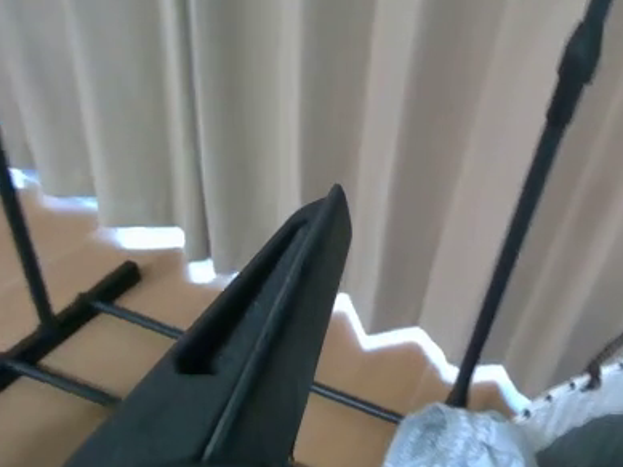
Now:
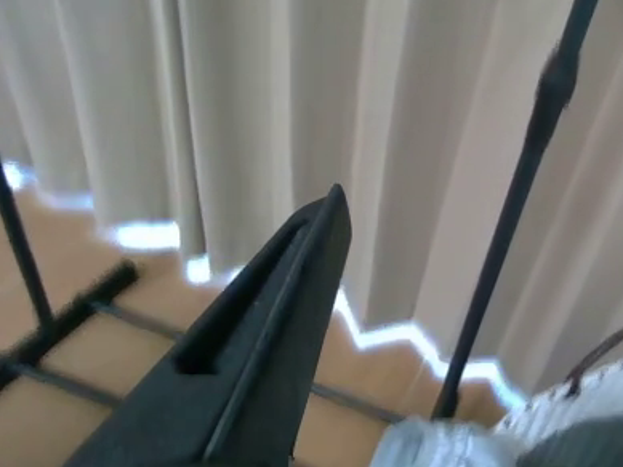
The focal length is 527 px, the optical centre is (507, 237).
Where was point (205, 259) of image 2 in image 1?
[209, 261]
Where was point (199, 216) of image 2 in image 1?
[204, 217]
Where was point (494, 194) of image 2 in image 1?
[504, 189]
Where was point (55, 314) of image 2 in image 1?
[57, 314]
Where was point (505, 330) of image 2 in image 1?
[515, 330]
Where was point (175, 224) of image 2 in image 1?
[179, 225]
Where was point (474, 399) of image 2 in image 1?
[483, 401]
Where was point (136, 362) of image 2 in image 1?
[139, 363]
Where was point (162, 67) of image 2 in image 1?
[169, 63]
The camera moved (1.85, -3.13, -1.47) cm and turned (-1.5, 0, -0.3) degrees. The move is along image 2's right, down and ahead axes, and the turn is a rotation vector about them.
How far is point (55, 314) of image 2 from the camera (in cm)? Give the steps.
Match in image 1: (57, 314)
Lens distortion: too large to triangulate
Estimated depth ≈ 93.2 cm
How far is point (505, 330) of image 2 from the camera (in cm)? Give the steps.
Match in image 1: (515, 330)
Lens distortion: small
Corrected for the turn = (515, 330) rotated by (1.5, 0, 0.3) degrees = (515, 316)
Parallax in y = 316 - 330 = -14 px
Pixels from centre = 316 - 237 = 79 px
Depth = (focal length × move down - pixels from centre × move ahead) / parallax = (527 × (-3.13) - 79 × (-1.47)) / (-14) = (-1649.51 - (-116.13)) / (-14) = -1533.38 / (-14) = 109.5 cm
